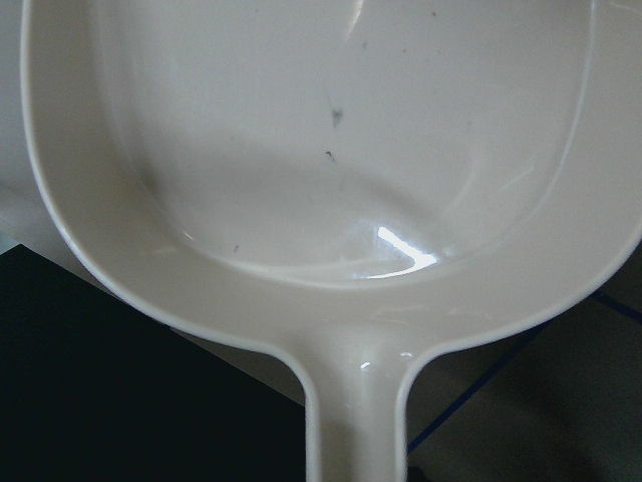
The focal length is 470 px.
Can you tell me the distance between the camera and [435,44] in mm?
178

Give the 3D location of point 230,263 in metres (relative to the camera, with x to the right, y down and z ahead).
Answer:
(-0.036, 0.008, 0.186)

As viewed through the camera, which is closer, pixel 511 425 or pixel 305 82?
pixel 305 82

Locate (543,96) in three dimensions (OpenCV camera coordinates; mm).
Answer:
(84, -56, 177)

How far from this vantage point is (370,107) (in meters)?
0.18

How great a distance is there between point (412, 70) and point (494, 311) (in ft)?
0.32

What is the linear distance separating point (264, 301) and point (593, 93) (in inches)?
5.57

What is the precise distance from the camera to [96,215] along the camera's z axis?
16.7cm

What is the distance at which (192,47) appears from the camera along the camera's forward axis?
0.19 m

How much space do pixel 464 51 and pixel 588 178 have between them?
0.07 metres

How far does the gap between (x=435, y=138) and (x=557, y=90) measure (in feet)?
0.16

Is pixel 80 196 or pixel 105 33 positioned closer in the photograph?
pixel 80 196

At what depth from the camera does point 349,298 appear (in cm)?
17.1

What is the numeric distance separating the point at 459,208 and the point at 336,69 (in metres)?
0.07

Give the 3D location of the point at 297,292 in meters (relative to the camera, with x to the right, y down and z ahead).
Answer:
(-0.009, 0.018, 0.176)

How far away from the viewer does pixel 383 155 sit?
0.18 metres

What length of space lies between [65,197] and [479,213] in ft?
0.49

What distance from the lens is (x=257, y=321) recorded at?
0.16 m

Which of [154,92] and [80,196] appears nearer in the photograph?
[80,196]

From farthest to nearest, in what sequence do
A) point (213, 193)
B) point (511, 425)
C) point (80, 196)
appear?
point (511, 425), point (213, 193), point (80, 196)

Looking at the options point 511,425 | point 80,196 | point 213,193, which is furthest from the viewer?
point 511,425

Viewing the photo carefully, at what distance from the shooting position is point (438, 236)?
0.590 feet

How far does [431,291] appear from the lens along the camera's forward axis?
0.551 ft
